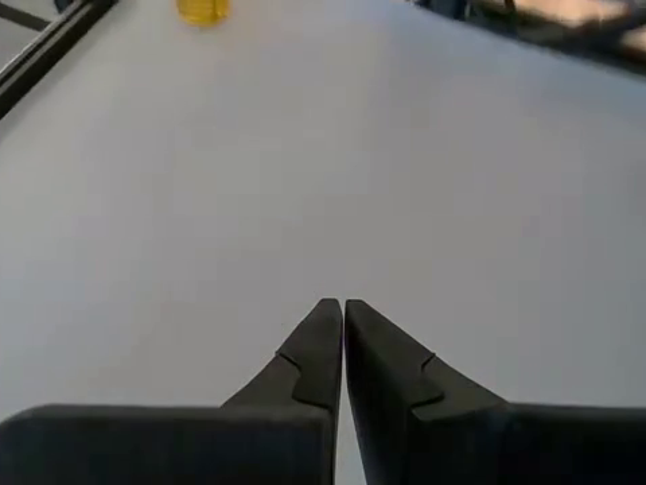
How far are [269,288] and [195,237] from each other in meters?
0.082

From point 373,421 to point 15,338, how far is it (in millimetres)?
356

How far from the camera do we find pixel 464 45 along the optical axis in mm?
530

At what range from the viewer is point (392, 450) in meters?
0.068

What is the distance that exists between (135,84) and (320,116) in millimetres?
200

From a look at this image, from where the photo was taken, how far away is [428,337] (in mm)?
364

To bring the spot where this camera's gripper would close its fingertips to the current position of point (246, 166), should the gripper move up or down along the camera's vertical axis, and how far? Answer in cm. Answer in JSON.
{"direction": "up", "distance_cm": 9.4}

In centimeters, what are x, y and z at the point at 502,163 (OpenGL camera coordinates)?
(18.4, 8.1, -45.4)

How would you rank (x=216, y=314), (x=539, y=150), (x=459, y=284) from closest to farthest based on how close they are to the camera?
(x=216, y=314) < (x=459, y=284) < (x=539, y=150)

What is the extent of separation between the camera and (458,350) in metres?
0.362

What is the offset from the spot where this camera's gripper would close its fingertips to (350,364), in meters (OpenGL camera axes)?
(0.000, -0.005, 0.019)

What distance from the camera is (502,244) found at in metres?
0.412

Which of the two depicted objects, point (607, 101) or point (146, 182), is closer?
point (146, 182)

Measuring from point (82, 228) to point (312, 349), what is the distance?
367 mm

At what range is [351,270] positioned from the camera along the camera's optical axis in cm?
38.4

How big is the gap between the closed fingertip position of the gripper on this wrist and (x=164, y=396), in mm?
264

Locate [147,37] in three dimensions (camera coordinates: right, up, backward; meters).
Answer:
(-0.200, 0.233, -0.487)

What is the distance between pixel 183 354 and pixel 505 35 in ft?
1.697

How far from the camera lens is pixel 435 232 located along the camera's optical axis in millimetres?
410

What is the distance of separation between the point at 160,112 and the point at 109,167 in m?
0.080

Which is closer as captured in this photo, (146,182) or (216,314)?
(216,314)

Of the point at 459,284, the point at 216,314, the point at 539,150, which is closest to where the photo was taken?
the point at 216,314

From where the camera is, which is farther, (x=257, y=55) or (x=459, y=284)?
(x=257, y=55)

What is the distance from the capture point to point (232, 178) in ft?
1.358

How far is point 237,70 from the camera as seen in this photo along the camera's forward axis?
477 mm

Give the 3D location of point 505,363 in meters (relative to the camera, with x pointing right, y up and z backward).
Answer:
(0.150, -0.099, -0.362)

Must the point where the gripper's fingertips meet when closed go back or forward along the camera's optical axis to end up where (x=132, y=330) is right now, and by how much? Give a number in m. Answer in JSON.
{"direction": "forward", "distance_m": 0.231}
